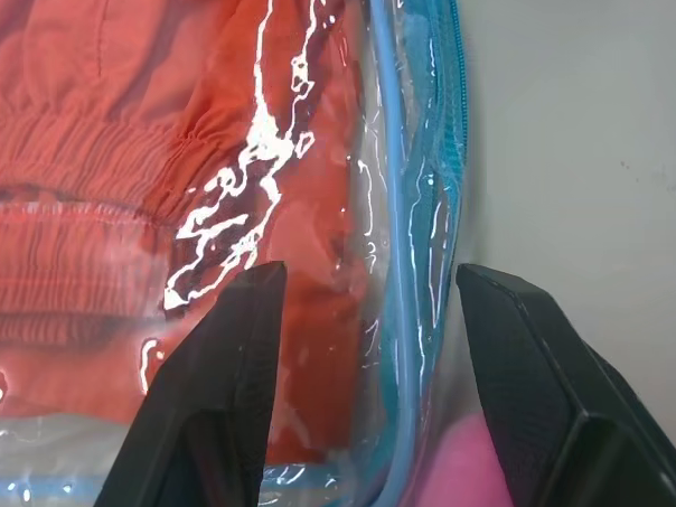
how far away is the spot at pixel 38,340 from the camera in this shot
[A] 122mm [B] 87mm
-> A
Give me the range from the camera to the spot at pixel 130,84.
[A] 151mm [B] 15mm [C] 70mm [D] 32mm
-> A
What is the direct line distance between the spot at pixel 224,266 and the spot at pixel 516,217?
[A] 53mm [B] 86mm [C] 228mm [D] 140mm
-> B
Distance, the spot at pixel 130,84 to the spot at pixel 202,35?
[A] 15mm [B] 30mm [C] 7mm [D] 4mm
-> B
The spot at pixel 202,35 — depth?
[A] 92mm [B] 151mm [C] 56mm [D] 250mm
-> B
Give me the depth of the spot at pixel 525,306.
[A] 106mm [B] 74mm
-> B
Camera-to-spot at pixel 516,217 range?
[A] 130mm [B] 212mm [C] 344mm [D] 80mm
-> A
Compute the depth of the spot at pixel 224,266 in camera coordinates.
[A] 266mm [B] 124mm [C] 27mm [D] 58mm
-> B
